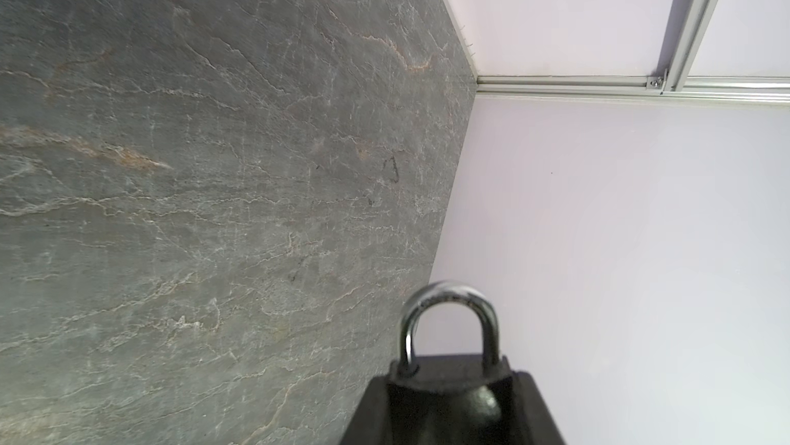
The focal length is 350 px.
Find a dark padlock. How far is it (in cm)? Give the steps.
Position in the image: (448, 393)
Opposite edges: (388, 380), (511, 380)
Size in the image = 511 − 388 = 123 px
Actual size ≈ 3.0 cm
Depth = focal length × actual size ÷ size in the image = 350 × 3.0 ÷ 123 = 8.5 cm
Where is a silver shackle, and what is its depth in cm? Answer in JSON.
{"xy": [438, 292], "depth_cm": 8.4}
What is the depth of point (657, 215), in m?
0.639
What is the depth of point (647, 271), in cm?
62.2
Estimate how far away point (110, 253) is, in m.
0.227
